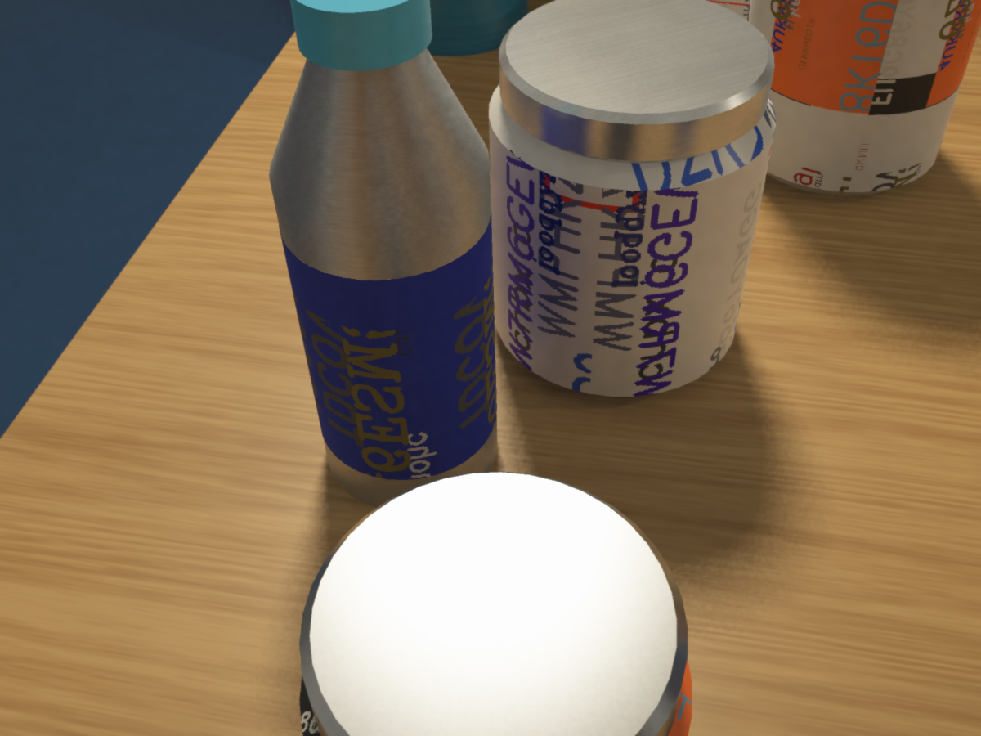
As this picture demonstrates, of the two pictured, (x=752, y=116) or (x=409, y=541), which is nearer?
(x=409, y=541)

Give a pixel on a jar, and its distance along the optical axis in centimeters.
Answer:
(626,188), 27.3 centimeters

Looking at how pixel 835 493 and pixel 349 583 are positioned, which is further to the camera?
pixel 835 493

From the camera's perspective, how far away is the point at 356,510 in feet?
1.003

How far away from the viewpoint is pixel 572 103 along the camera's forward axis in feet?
0.876

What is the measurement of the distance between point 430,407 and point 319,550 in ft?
0.188

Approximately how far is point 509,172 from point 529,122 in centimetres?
1.9

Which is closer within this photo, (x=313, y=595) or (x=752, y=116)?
(x=313, y=595)

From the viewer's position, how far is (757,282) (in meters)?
0.377

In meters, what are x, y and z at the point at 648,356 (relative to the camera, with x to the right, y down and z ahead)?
(0.049, -0.004, 0.316)

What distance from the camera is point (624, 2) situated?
0.309 m

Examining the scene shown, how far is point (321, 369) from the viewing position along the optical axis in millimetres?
274

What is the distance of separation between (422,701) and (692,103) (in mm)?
174

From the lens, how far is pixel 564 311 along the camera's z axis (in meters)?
0.310

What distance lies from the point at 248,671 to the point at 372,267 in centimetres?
11.3

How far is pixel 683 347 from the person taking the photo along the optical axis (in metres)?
0.318

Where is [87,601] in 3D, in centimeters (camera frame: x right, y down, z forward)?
(-11.2, 6.5, 28.5)

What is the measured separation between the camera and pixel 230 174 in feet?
1.429
